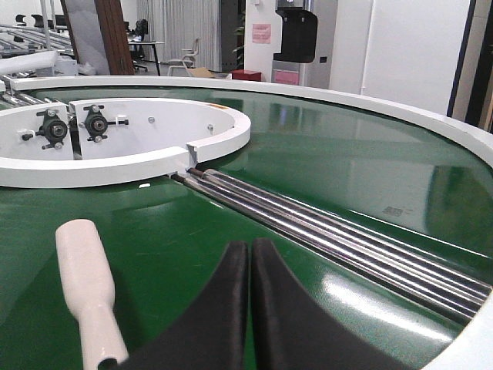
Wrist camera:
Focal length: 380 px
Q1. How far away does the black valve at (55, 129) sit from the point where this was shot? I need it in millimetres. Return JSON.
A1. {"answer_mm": 992}

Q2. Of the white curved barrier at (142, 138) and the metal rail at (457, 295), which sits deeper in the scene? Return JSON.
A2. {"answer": "white curved barrier"}

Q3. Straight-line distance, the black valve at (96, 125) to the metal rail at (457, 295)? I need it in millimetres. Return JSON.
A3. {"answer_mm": 979}

